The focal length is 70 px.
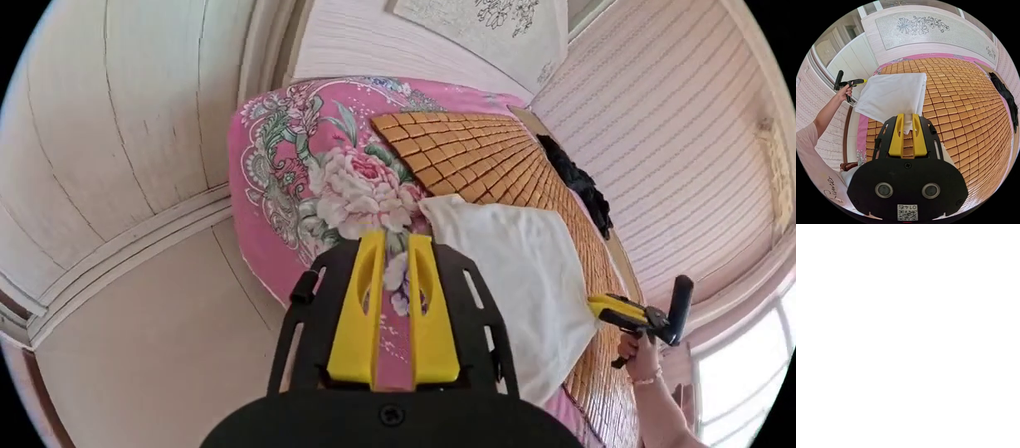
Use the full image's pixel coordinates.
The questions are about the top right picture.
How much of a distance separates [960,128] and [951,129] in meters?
0.031

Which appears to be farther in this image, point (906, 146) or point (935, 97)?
point (935, 97)

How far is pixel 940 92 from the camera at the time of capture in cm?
21.2

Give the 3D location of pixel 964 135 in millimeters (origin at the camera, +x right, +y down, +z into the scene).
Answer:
(162, 62, 143)

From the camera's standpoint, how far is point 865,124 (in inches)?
8.55

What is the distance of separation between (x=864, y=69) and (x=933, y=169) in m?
0.929

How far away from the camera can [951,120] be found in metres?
0.168

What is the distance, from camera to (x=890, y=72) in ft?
1.055

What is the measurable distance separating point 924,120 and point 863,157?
241mm

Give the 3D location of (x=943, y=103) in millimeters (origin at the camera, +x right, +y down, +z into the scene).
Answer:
(112, -33, 192)

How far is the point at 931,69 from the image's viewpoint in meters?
0.278

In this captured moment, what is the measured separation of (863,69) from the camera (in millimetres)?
554

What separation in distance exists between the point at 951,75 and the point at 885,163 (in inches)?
14.67

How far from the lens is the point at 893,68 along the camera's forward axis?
341 mm

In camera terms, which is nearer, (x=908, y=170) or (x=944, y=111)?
(x=908, y=170)

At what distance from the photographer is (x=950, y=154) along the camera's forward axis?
13.4 cm

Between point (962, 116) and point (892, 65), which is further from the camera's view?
point (892, 65)
